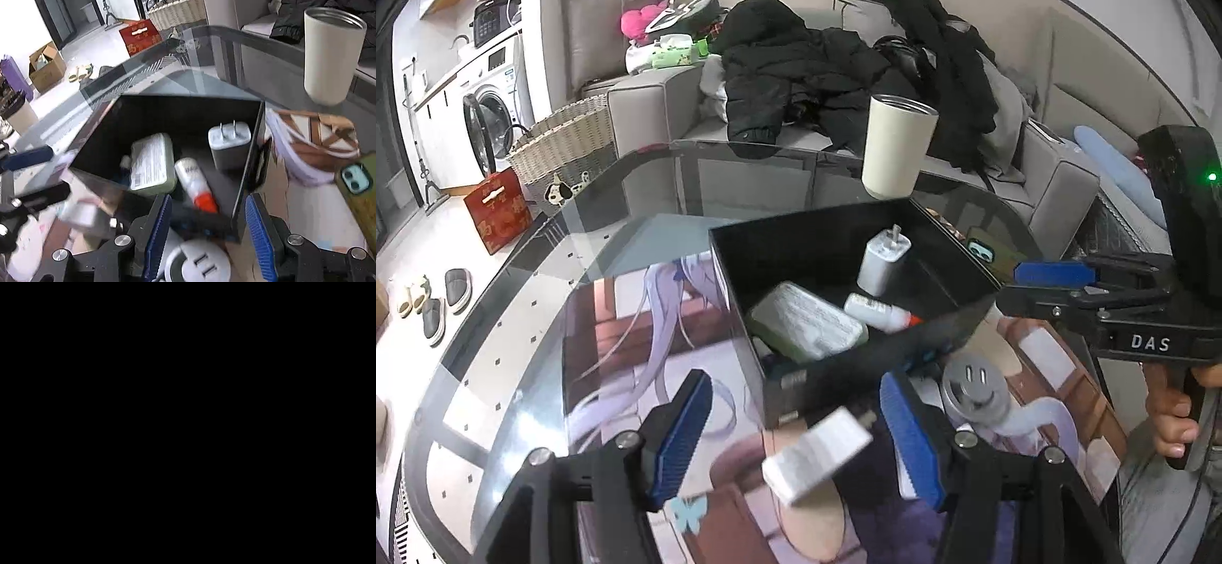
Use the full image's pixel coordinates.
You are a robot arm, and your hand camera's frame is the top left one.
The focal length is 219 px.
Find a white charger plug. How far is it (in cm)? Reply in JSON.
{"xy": [229, 141], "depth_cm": 21.1}
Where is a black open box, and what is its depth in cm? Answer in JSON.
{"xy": [248, 163], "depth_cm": 15.8}
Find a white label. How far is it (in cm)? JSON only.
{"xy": [151, 164], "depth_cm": 23.7}
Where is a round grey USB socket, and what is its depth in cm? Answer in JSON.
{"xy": [198, 271], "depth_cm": 16.2}
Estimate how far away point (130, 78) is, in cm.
45.2
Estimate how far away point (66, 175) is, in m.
0.281
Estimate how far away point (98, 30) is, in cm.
243.3
